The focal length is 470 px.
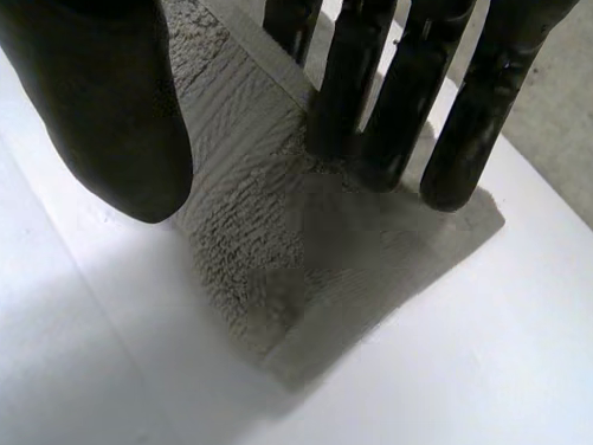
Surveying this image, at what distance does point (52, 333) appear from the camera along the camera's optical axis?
0.167 metres

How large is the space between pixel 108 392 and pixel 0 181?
0.098 metres

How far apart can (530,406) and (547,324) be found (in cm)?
9.2

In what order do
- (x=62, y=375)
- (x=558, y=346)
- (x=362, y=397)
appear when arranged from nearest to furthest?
1. (x=62, y=375)
2. (x=362, y=397)
3. (x=558, y=346)

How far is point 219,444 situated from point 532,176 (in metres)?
0.506

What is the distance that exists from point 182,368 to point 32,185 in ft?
0.330

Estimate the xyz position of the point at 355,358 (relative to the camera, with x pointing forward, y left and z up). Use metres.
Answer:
(0.234, -0.029, -0.067)

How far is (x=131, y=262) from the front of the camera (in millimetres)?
200

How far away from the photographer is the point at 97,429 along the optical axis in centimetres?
15.7

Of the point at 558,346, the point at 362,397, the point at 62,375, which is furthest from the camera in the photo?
the point at 558,346

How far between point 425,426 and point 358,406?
0.132 ft

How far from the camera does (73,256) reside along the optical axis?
7.41 inches

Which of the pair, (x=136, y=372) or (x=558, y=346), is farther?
(x=558, y=346)

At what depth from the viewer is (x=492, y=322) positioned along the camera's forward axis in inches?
12.37

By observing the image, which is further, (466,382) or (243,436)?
(466,382)

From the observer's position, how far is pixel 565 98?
0.531 metres

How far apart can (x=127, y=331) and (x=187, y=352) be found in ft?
0.082

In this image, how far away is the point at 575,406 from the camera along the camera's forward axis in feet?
1.003

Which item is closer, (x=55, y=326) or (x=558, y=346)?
(x=55, y=326)

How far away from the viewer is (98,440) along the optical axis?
0.508 ft

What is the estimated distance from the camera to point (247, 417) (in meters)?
0.186

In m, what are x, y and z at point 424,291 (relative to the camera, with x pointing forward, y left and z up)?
(0.296, -0.081, -0.044)

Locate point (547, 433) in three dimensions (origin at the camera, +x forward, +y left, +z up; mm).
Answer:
(274, -147, -124)
